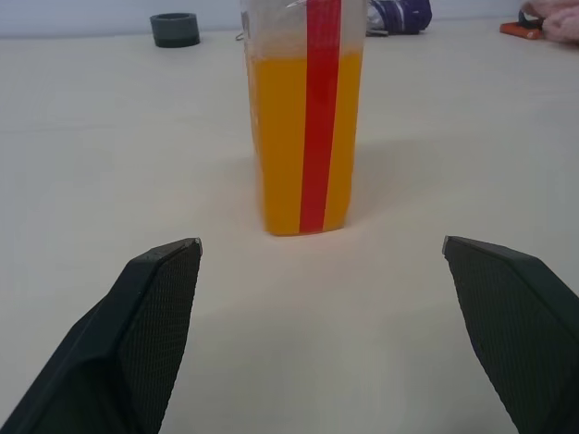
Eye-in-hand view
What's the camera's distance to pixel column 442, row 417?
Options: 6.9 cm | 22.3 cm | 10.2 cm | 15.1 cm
10.2 cm
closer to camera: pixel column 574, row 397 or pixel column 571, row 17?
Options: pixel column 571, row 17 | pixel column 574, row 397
pixel column 574, row 397
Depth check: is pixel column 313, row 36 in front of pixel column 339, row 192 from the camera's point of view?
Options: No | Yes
Yes
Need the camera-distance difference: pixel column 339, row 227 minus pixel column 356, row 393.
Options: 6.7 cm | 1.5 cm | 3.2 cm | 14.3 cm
6.7 cm
